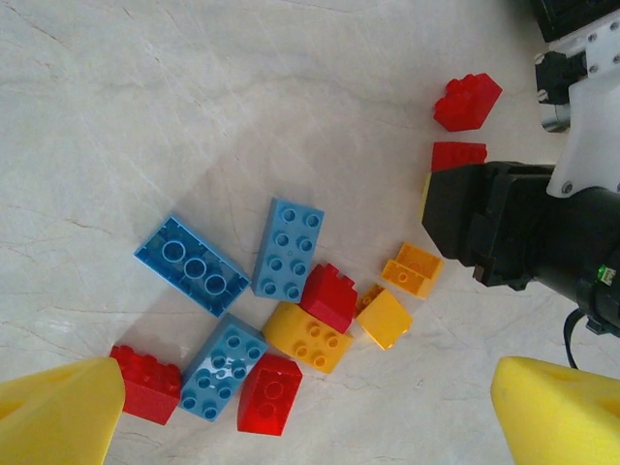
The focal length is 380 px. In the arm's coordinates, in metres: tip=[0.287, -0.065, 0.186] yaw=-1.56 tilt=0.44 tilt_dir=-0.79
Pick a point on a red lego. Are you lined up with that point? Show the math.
Red lego: at (151, 382)
Spot straight below the gripper: (227, 258)
Gap right in the image ~ -0.048 m
Gap up in the image ~ -0.072 m
Image right, in the arm's axes = (cos(yaw), sin(yaw)) = (cos(-1.56), sin(-1.56)) = (0.011, -1.000)
Image up, in the arm's axes = (-sin(yaw), cos(yaw)) = (1.000, 0.011)
Move = gap right * image right + gap up * image up = -0.048 * (0.011, -1.000) + (-0.072) * (1.000, 0.011) = (-0.073, 0.047) m
Goal = tip + move = (0.287, -0.065) + (-0.073, 0.047) = (0.214, -0.018) m
Length of the move = sqrt((-0.073)**2 + 0.047**2) = 0.087 m
Lined up (within 0.02 m)? 0.087 >= 0.02, so no
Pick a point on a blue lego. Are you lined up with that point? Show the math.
Blue lego: at (294, 223)
Spot straight below the gripper: (227, 258)
Gap right in the image ~ 0.042 m
Gap up in the image ~ 0.020 m
Image right, in the arm's axes = (cos(yaw), sin(yaw)) = (cos(-1.56), sin(-1.56)) = (0.011, -1.000)
Image up, in the arm's axes = (-sin(yaw), cos(yaw)) = (1.000, 0.011)
Move = gap right * image right + gap up * image up = 0.042 * (0.011, -1.000) + 0.020 * (1.000, 0.011) = (0.020, -0.042) m
Goal = tip + move = (0.287, -0.065) + (0.020, -0.042) = (0.307, -0.107) m
Length of the move = sqrt(0.020**2 + (-0.042)**2) = 0.047 m
Lined up (within 0.02 m)? 0.047 >= 0.02, so no
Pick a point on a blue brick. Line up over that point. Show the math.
Blue brick: at (181, 257)
Spot straight below the gripper: (227, 258)
Gap right in the image ~ -0.026 m
Gap up in the image ~ 0.002 m
Image right, in the arm's axes = (cos(yaw), sin(yaw)) = (cos(-1.56), sin(-1.56)) = (0.011, -1.000)
Image up, in the arm's axes = (-sin(yaw), cos(yaw)) = (1.000, 0.011)
Move = gap right * image right + gap up * image up = -0.026 * (0.011, -1.000) + 0.002 * (1.000, 0.011) = (0.002, 0.026) m
Goal = tip + move = (0.287, -0.065) + (0.002, 0.026) = (0.289, -0.039) m
Length of the move = sqrt(0.002**2 + 0.026**2) = 0.026 m
Lined up before the move (within 0.02 m)? 0.026 >= 0.02, so no
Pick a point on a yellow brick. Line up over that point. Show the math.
Yellow brick: at (294, 331)
Spot straight below the gripper: (227, 258)
Gap right in the image ~ 0.043 m
Gap up in the image ~ -0.055 m
Image right, in the arm's axes = (cos(yaw), sin(yaw)) = (cos(-1.56), sin(-1.56)) = (0.011, -1.000)
Image up, in the arm's axes = (-sin(yaw), cos(yaw)) = (1.000, 0.011)
Move = gap right * image right + gap up * image up = 0.043 * (0.011, -1.000) + (-0.055) * (1.000, 0.011) = (-0.055, -0.044) m
Goal = tip + move = (0.287, -0.065) + (-0.055, -0.044) = (0.232, -0.109) m
Length of the move = sqrt((-0.055)**2 + (-0.044)**2) = 0.070 m
Lined up before the move (within 0.02 m)? 0.070 >= 0.02, so no
